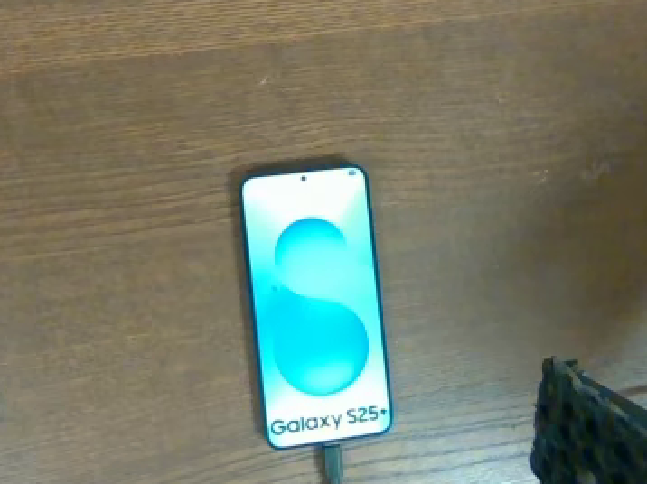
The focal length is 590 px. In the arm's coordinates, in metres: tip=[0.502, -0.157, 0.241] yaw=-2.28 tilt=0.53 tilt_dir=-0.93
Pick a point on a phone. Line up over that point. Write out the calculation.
Phone: pixel (309, 239)
Where the gripper would land: (211, 271)
Gap right in the image ≈ 0.056 m
Gap up in the image ≈ 0.019 m
Image right, in the arm's axes = (cos(yaw), sin(yaw)) = (cos(-2.28), sin(-2.28)) = (-0.651, -0.759)
Image up, in the arm's axes = (-sin(yaw), cos(yaw)) = (0.759, -0.651)
Move = gap right × image right + gap up × image up = 0.056 × (-0.651, -0.759) + 0.019 × (0.759, -0.651) = (-0.022, -0.055) m
New position = tip + move = (0.502, -0.157) + (-0.022, -0.055) = (0.480, -0.212) m
Length of the move = √((-0.022)² + (-0.055)²) = 0.059 m
Lined up to begin with (within 0.02 m)? 0.059 ≥ 0.02, so no
